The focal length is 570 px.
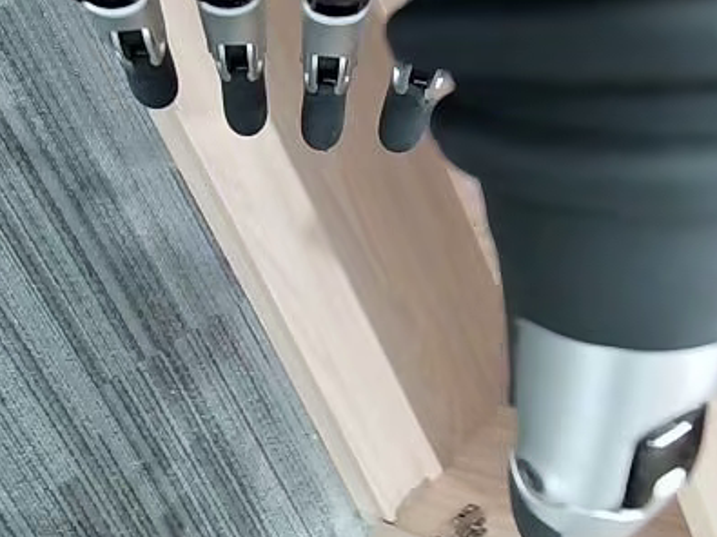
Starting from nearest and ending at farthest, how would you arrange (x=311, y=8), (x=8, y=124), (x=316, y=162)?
(x=311, y=8) < (x=8, y=124) < (x=316, y=162)

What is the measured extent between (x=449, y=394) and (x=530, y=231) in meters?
0.717

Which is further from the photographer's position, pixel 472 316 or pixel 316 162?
pixel 472 316

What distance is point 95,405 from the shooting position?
0.550 metres

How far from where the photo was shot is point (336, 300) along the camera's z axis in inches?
26.13

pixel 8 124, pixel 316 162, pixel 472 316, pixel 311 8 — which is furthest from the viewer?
pixel 472 316

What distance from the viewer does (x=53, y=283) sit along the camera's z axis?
53.9 cm

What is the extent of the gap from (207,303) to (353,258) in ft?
0.593

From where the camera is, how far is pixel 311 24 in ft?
0.483

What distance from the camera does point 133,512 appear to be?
561mm

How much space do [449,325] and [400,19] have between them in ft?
2.344

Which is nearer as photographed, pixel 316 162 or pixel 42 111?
pixel 42 111

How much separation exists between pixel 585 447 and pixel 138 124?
25.05 inches

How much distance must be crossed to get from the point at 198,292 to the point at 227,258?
5.3cm

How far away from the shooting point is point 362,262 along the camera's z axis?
68.8cm

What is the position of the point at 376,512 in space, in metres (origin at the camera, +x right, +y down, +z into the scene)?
(0.021, 0.298, 0.691)

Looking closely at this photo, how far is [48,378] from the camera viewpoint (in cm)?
52.6

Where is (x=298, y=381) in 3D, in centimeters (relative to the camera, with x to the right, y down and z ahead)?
(-7.3, 13.6, 67.4)

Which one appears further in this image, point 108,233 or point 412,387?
point 412,387

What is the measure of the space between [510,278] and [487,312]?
0.758m

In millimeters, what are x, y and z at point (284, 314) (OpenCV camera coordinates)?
(-84, 51, 626)

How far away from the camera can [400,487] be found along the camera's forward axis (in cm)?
69.2

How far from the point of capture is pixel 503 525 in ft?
1.968
